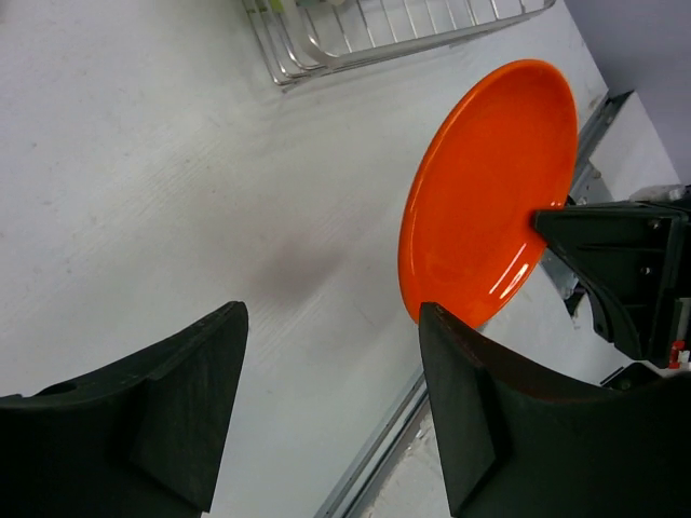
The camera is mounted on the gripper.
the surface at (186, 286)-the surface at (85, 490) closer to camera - The surface at (85, 490)
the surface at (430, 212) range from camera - 21.4 centimetres
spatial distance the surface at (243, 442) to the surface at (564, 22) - 70.6 centimetres
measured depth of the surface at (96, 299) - 30.2 centimetres
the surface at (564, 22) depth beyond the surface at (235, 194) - 26.2 centimetres
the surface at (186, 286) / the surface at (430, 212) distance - 21.2 centimetres
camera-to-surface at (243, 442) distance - 34.8 centimetres
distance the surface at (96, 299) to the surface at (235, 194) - 13.3 centimetres
